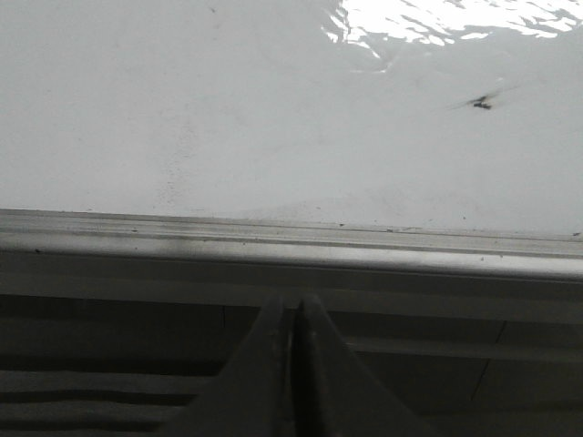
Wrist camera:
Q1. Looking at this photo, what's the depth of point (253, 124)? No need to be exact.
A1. Approx. 0.22 m.

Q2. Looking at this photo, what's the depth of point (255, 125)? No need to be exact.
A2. Approx. 0.22 m.

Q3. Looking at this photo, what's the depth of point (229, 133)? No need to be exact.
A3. Approx. 0.22 m.

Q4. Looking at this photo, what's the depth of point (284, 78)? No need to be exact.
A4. Approx. 0.22 m.

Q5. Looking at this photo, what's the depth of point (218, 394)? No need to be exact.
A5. Approx. 0.07 m.

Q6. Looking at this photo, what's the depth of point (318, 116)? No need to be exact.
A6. Approx. 0.21 m.

